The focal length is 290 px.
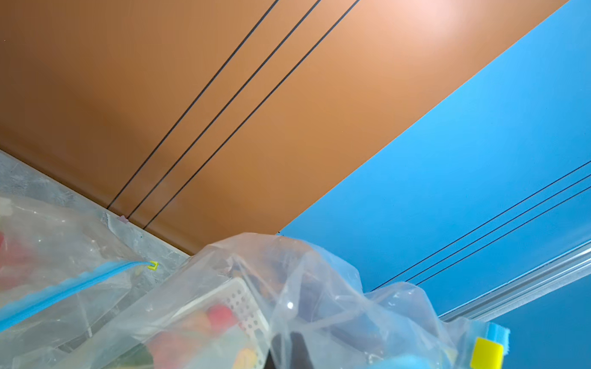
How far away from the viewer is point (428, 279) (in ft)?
2.447

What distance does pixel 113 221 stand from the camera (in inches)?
19.57

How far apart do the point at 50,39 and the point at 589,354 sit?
112.9 centimetres

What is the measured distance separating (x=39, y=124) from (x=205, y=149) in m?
0.247

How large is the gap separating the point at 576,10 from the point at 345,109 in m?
0.336

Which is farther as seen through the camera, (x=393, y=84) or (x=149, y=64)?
(x=393, y=84)

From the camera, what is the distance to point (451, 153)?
21.03 inches

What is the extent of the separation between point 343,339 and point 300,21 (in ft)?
1.286

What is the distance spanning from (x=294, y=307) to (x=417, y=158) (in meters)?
0.496

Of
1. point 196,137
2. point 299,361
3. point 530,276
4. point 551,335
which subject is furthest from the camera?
point 530,276

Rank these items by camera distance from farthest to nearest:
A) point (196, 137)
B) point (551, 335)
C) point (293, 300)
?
1. point (551, 335)
2. point (196, 137)
3. point (293, 300)

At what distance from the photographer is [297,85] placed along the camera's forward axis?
1.433 feet

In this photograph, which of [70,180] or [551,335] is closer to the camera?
[70,180]

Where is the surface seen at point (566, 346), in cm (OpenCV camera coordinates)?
(62.0, 34.8, 66.7)

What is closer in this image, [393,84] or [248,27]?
[248,27]

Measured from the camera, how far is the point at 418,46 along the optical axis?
41.9 centimetres

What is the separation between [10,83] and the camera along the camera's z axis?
0.393 metres

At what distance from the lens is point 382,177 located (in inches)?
21.72

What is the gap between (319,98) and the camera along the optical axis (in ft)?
1.480

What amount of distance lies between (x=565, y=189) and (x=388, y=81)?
47.2 centimetres

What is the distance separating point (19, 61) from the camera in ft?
1.246

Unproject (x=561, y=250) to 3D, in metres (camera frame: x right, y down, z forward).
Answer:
(0.653, 0.152, 0.717)

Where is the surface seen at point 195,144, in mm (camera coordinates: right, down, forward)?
(-169, -63, 477)
